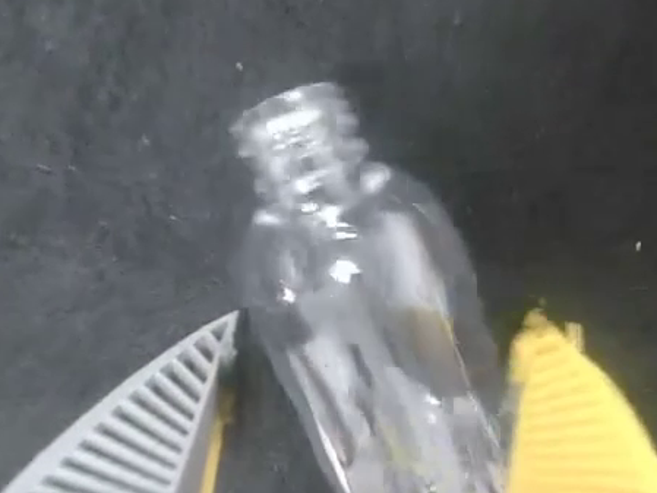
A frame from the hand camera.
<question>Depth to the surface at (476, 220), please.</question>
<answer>0.144 m</answer>
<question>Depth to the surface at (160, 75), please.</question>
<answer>0.127 m</answer>
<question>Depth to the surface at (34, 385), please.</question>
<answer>0.156 m</answer>
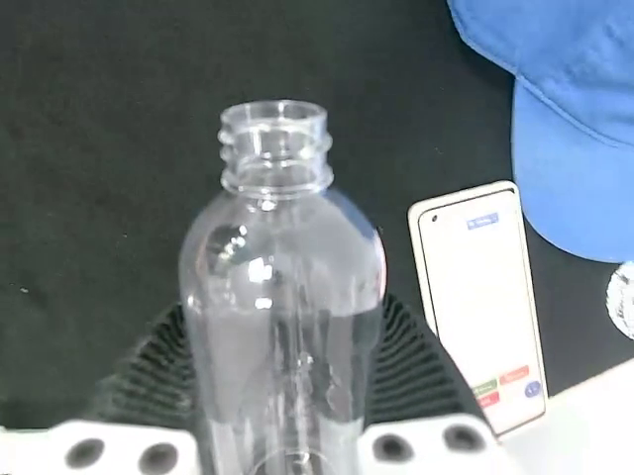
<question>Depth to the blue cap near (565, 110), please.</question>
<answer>0.276 m</answer>
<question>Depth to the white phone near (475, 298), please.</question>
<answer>0.272 m</answer>
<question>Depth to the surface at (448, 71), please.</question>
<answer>0.260 m</answer>
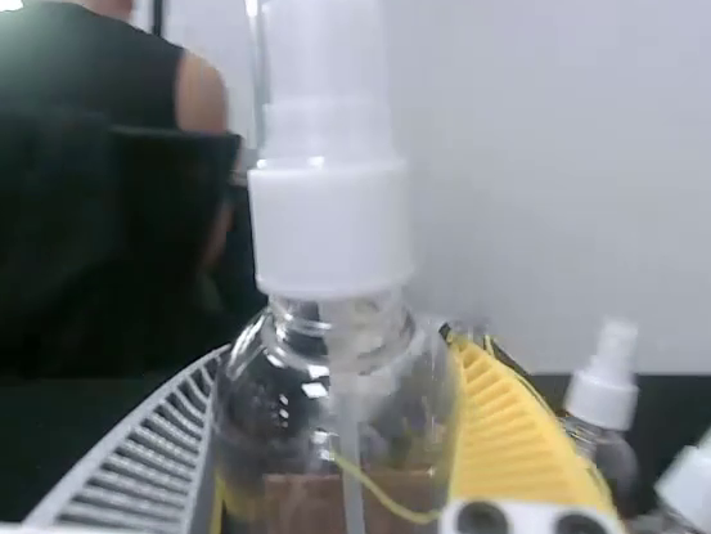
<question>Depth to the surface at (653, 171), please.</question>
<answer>0.937 m</answer>
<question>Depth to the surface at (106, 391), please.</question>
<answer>0.426 m</answer>
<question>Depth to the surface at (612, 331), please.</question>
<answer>0.228 m</answer>
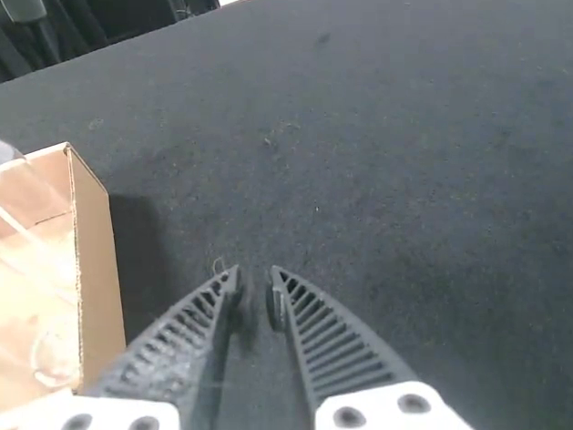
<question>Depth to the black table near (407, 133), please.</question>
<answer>0.256 m</answer>
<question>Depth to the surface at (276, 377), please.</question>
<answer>0.194 m</answer>
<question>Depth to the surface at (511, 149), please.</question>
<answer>0.238 m</answer>
